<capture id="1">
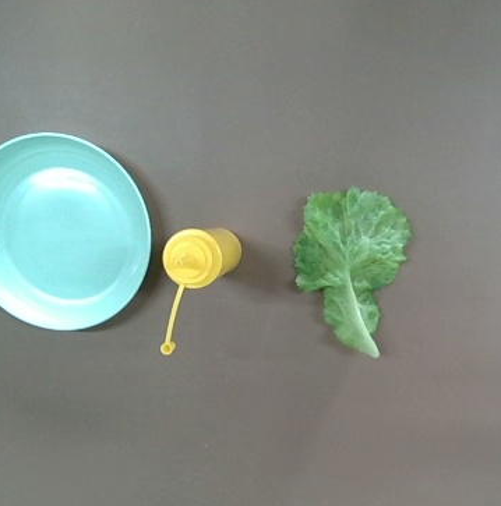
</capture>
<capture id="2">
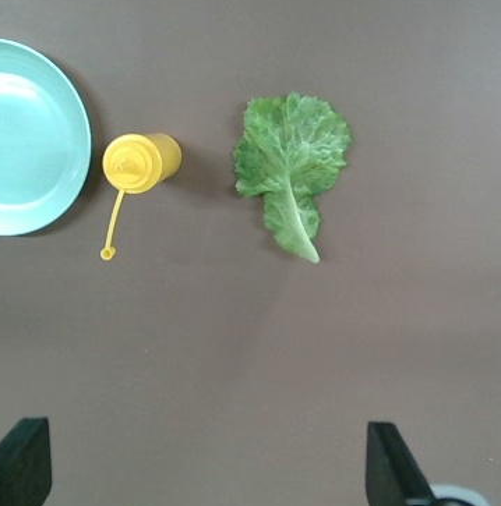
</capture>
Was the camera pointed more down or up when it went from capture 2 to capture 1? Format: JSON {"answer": "up"}
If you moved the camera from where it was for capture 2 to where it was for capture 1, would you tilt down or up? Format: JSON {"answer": "up"}
